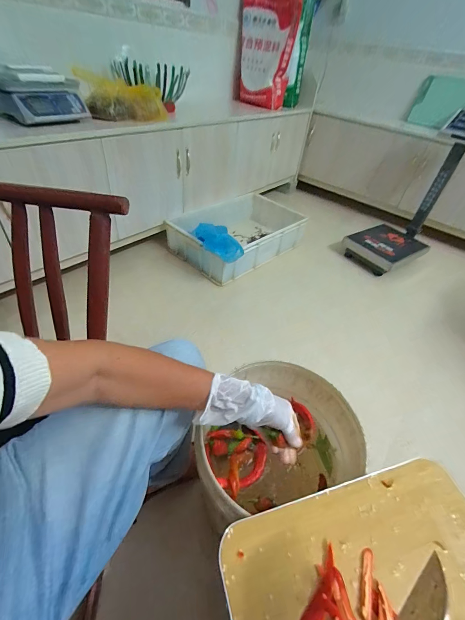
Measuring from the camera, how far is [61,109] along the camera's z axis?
1.11m

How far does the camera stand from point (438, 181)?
157.4 centimetres

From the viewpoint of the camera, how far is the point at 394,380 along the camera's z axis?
1.07 m

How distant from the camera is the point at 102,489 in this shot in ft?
1.21

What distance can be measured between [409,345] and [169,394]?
3.869ft

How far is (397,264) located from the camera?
157.8 centimetres

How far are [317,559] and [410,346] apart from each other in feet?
3.44

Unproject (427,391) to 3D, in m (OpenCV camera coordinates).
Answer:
(0.714, 0.297, 1.054)

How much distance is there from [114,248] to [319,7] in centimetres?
198.1

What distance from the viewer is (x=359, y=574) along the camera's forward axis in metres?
0.38

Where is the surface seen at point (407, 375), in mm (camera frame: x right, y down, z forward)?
(666, 251, 1095)

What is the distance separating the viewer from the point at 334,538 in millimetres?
405

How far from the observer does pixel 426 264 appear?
156.4cm

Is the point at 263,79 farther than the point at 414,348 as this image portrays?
Yes

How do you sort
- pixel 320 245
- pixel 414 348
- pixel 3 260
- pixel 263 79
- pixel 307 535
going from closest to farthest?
1. pixel 307 535
2. pixel 3 260
3. pixel 414 348
4. pixel 320 245
5. pixel 263 79

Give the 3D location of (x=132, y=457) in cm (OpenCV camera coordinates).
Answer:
(-13.5, 20.0, 38.9)

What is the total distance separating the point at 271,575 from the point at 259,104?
6.753ft

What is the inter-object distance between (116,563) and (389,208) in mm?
2270

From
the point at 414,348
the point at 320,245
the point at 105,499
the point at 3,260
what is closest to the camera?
the point at 105,499

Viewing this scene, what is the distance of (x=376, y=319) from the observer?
51.61 inches

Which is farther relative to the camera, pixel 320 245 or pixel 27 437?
pixel 320 245

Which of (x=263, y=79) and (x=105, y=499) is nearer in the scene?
(x=105, y=499)

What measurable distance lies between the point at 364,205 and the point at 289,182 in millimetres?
574
